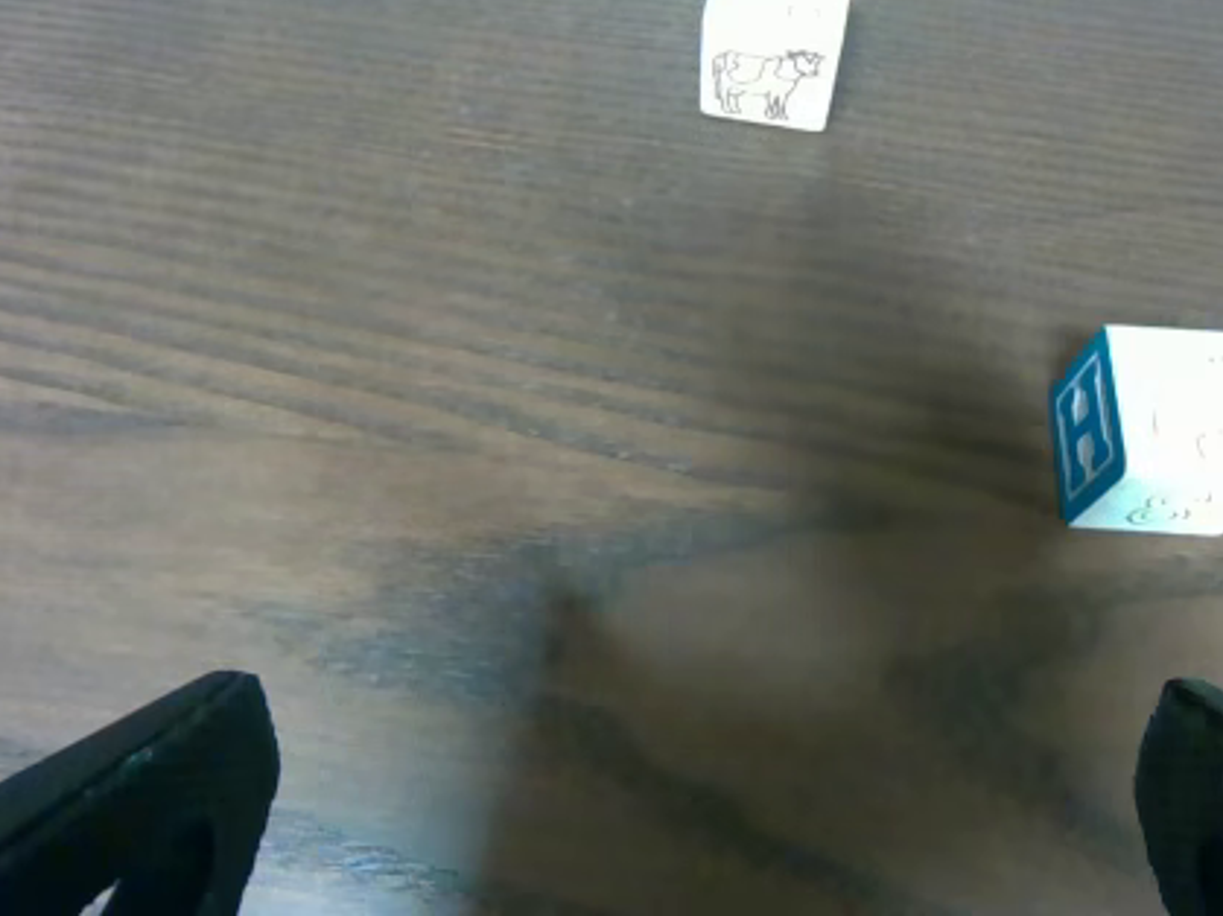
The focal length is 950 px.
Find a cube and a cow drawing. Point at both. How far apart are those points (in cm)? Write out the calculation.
Cube: at (1169, 404), depth ≈ 16.5 cm
Cow drawing: at (745, 74), depth ≈ 21.4 cm
Gap in the image plane ≈ 10.3 cm
Depth gap = 21.4 − 16.5 = 4.9 cm
Straight-line distance = √(gap in the image plane² + depth gap²) = √(10.3² + 4.9²) = 11.4 cm
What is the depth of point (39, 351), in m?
0.199
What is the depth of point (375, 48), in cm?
23.6
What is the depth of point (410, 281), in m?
0.208
